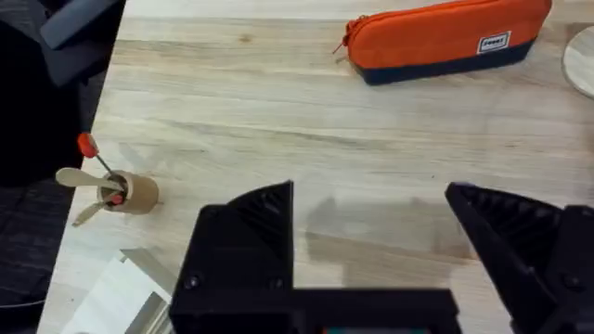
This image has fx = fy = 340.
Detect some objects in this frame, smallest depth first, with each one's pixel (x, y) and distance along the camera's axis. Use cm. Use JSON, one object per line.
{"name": "orange pencil case", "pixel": [462, 35], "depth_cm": 40.6}
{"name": "round wooden board", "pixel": [578, 56], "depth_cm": 42.8}
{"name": "red handled screwdriver", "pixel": [87, 146], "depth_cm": 43.7}
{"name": "wooden spoon", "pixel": [67, 176], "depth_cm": 46.2}
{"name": "wooden cup", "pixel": [142, 192], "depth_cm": 49.1}
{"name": "black chair", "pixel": [40, 83], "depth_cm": 140.8}

